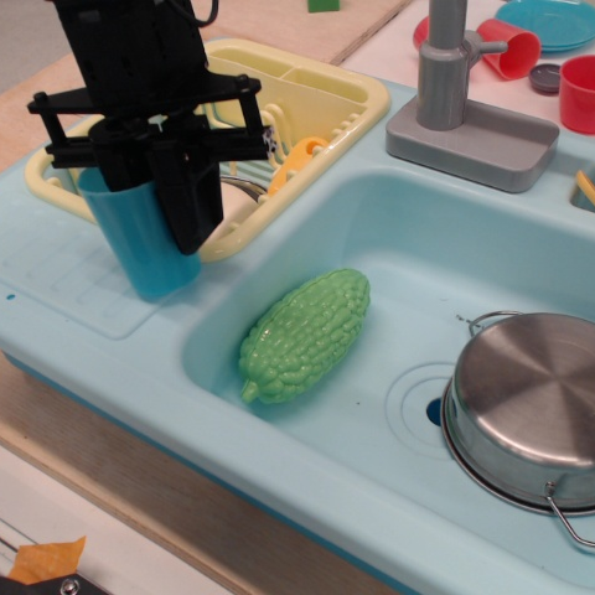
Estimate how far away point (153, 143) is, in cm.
29.4
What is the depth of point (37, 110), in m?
0.301
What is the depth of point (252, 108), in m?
0.275
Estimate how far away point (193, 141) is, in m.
0.288
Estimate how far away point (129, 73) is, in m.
0.270
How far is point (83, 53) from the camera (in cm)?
27.1
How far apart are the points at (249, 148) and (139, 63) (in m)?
0.048
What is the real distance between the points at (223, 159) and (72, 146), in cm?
6.9
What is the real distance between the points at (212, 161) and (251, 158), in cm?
1.7
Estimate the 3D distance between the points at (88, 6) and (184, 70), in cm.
4.4
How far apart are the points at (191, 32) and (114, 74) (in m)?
0.040
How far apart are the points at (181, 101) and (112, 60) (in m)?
0.028
